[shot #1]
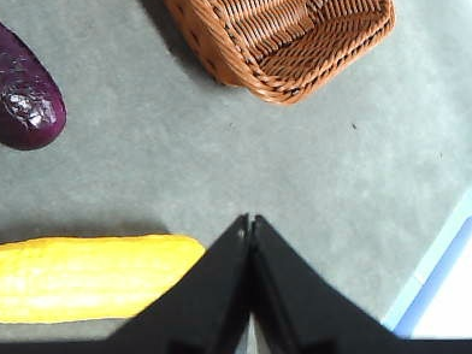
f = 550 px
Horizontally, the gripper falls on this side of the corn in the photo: right
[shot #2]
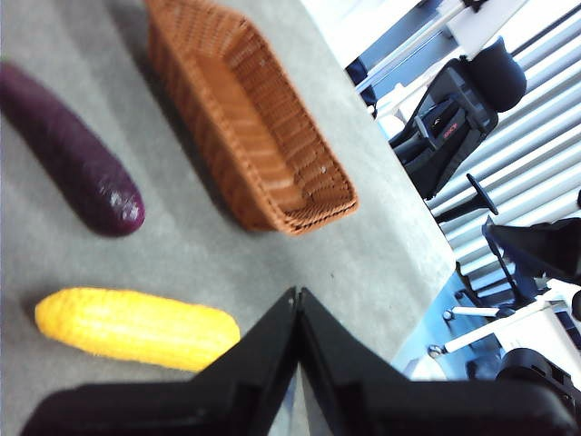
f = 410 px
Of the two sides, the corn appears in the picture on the left.
